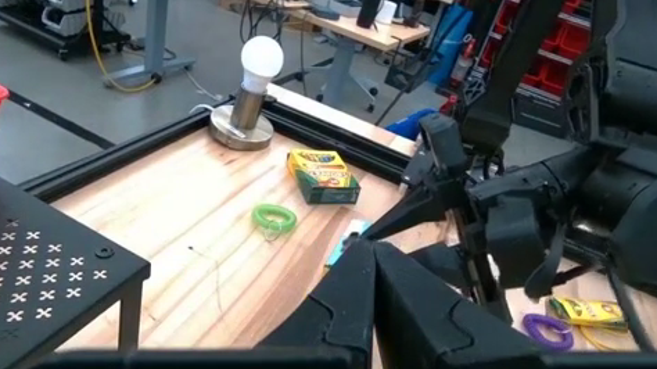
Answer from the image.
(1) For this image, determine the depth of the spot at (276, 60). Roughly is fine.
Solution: 62 cm
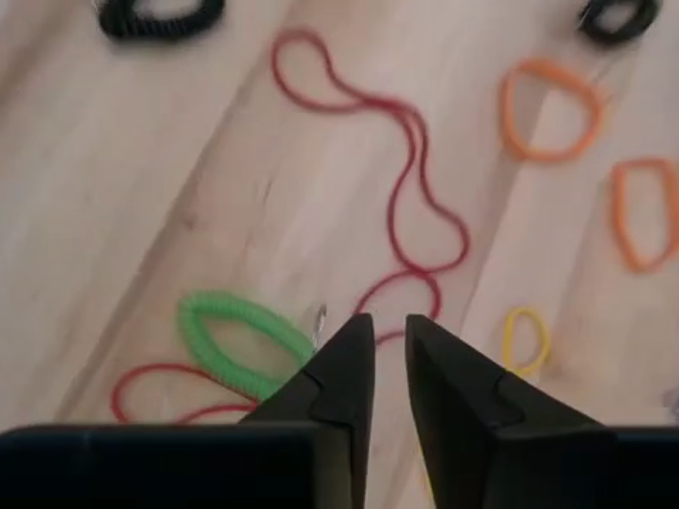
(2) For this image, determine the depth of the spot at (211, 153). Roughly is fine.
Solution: 20 cm
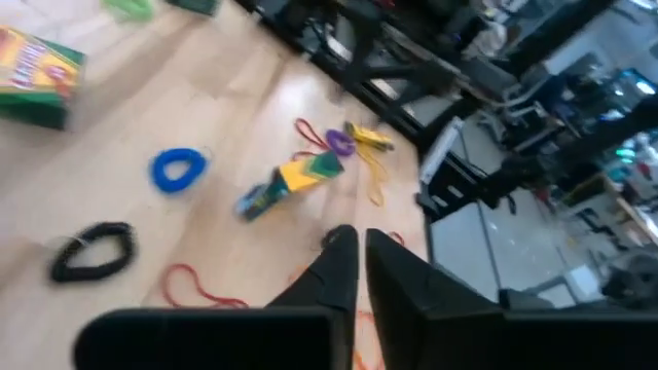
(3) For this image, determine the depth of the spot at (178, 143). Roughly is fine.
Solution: 34 cm
